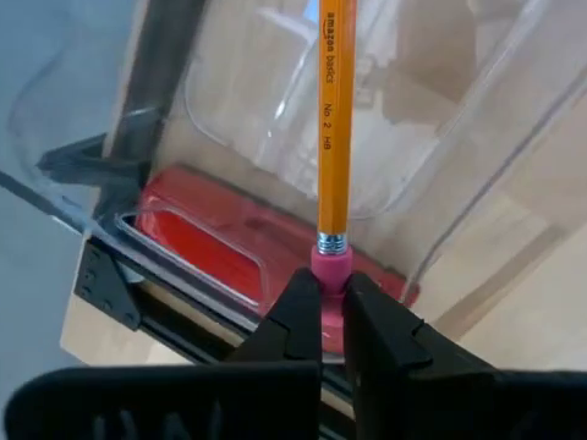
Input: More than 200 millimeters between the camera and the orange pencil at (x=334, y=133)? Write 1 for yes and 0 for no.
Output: 0
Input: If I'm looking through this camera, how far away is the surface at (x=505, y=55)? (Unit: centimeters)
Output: 18.6 centimeters.
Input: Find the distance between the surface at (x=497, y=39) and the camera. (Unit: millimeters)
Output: 185 millimeters.
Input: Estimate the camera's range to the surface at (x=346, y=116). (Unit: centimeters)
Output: 8.3 centimeters.
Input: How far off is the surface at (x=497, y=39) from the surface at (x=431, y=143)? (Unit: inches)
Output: 2.2 inches.
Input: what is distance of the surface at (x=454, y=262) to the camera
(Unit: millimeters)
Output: 240 millimeters.
